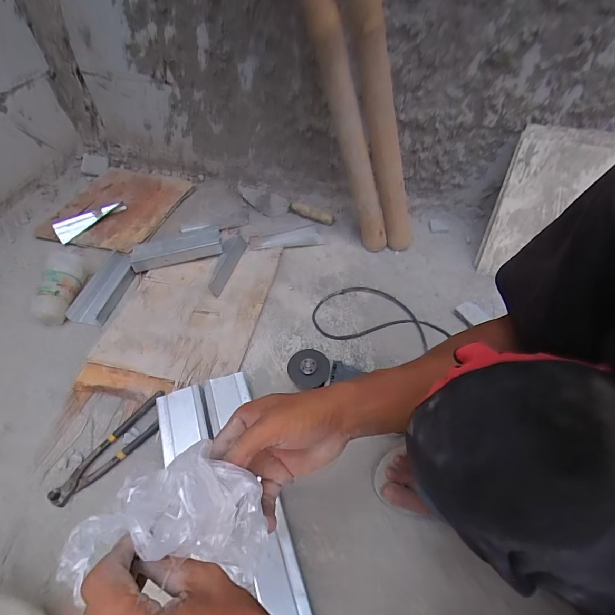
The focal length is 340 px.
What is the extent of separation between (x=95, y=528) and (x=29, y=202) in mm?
1128

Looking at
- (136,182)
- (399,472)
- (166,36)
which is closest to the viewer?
(399,472)

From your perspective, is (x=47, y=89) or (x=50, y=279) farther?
(x=47, y=89)

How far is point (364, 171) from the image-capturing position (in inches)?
29.57

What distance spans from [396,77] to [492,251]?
1.459ft

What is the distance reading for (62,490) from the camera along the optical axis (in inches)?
21.65

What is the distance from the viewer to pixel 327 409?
306mm

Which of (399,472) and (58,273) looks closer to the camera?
(399,472)

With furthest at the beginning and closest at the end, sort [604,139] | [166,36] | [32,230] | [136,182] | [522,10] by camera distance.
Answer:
[136,182] → [32,230] → [166,36] → [604,139] → [522,10]

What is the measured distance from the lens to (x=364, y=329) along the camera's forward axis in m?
0.739

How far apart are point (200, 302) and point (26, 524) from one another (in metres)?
0.468

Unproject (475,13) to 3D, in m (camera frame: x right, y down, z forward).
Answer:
(0.300, -0.524, 0.614)

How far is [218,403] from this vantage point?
595 millimetres

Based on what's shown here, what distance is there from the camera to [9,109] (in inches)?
37.14

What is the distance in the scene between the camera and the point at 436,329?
74.6cm

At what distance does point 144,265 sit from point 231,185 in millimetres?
409

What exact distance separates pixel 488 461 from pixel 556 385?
0.055 m

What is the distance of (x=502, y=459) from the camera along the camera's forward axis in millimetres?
171

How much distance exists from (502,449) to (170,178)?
3.883 feet

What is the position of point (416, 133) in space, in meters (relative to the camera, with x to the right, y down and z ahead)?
(0.258, -0.411, 0.811)

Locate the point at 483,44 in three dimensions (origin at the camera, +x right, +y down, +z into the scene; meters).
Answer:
(0.334, -0.498, 0.652)

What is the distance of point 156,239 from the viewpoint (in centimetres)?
85.7

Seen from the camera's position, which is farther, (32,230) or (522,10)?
(32,230)
